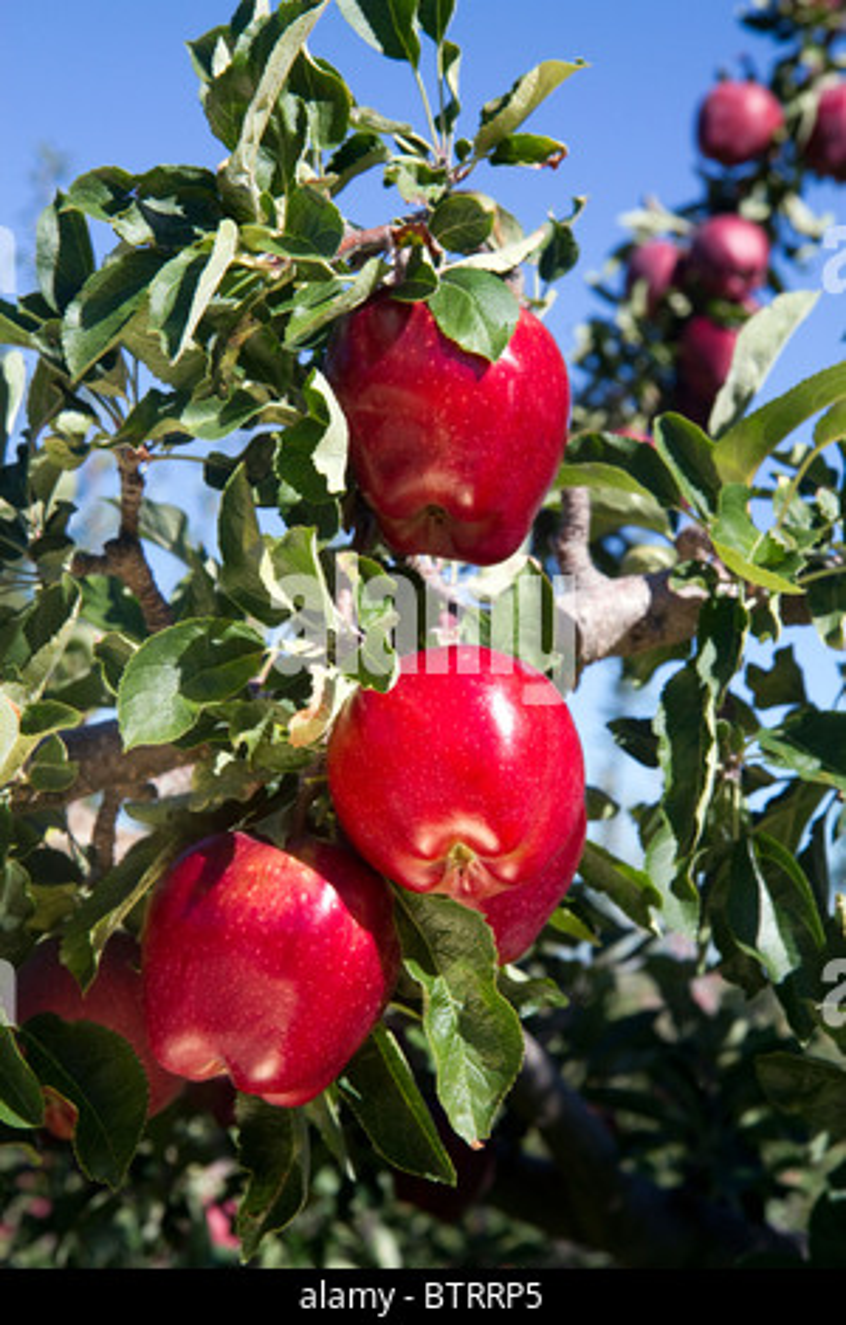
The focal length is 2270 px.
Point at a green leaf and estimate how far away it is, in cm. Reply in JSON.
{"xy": [461, 1010], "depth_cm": 65.1}
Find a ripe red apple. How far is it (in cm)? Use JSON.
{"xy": [461, 776], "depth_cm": 64.8}
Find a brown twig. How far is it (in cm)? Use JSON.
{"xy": [128, 548], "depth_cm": 78.4}
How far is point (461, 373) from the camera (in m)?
0.675
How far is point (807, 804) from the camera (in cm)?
84.8
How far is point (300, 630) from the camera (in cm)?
67.7
